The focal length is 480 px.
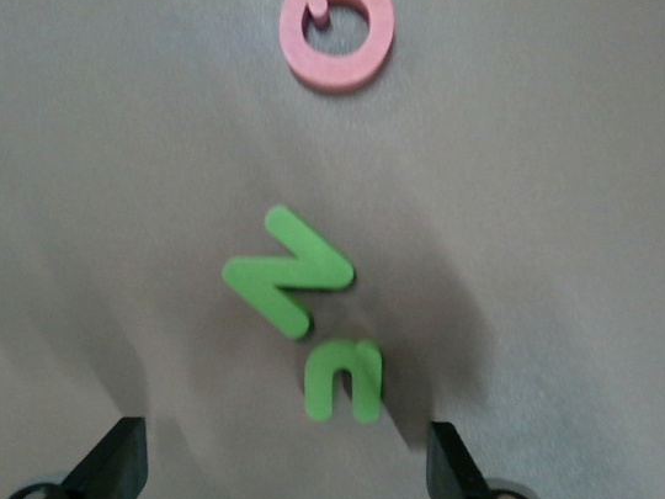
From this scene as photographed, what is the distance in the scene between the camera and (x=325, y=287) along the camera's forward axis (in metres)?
0.151

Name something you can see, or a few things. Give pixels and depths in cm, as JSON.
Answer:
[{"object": "smaller green letter", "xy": [366, 386], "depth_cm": 14.5}, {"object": "pink letter", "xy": [338, 25], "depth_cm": 14.2}]

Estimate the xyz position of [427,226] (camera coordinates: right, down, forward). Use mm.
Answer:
(29, -7, 147)

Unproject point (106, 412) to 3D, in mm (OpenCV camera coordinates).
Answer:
(-78, 56, 160)

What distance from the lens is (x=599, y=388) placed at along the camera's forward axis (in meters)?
0.149

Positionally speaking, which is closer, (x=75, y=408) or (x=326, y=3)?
(x=326, y=3)

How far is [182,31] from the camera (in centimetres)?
14.4

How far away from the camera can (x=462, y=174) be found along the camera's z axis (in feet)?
0.473

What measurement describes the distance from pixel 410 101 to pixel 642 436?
0.417 ft

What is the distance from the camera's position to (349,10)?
141 millimetres

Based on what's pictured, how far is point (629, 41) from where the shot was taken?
13.8 centimetres

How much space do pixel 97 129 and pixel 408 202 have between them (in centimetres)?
10.0

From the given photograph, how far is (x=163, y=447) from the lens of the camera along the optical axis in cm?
16.0

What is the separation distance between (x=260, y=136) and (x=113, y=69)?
0.165ft

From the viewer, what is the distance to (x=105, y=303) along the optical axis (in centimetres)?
15.5

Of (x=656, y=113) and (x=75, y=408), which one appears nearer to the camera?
(x=656, y=113)

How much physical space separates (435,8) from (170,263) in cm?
11.1
